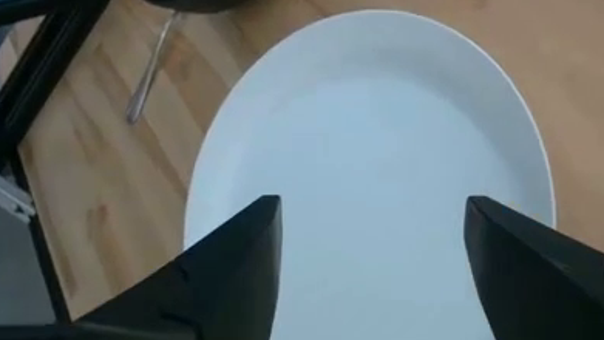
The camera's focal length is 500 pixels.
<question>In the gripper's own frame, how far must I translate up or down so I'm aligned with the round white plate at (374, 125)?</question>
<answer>The up/down offset of the round white plate at (374, 125) from the tool axis, in the gripper's frame, is 2 inches down.</answer>
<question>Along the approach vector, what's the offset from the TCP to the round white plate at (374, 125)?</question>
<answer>The round white plate at (374, 125) is 9 inches ahead.</answer>
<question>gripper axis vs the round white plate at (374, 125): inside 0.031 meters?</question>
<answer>no</answer>
